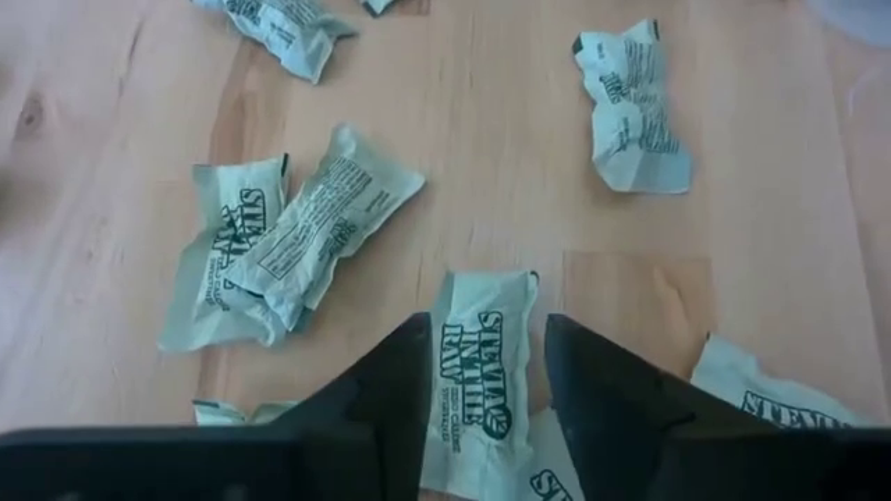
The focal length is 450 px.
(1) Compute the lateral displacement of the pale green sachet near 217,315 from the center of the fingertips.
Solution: I'd say 71 mm left.
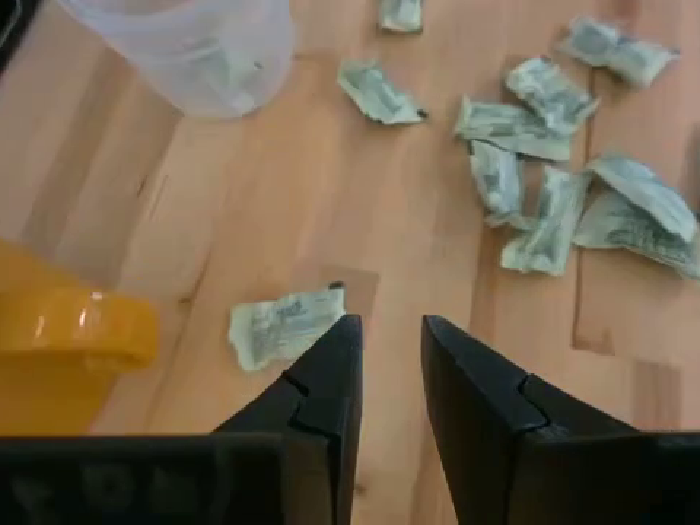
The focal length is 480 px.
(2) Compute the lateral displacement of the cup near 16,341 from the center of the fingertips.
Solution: I'd say 121 mm left.
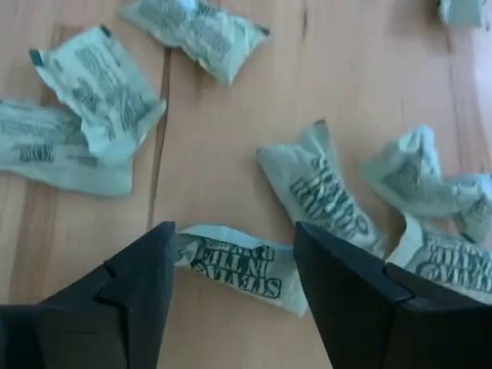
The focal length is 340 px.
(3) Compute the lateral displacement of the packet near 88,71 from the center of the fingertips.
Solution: I'd say 55 mm left.
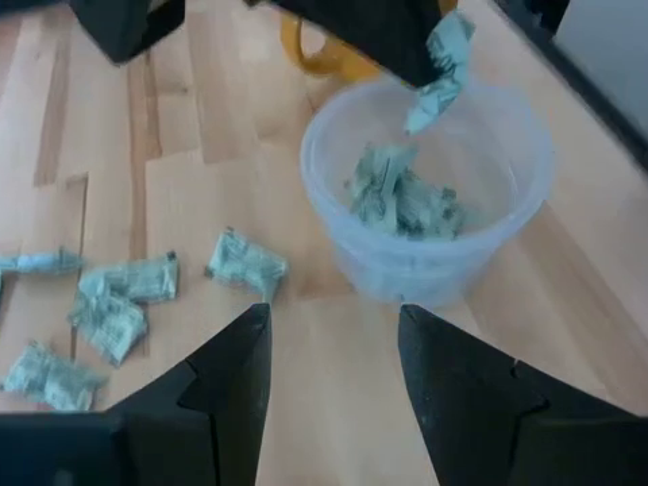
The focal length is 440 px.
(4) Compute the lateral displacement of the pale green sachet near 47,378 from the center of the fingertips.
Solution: I'd say 144 mm left.
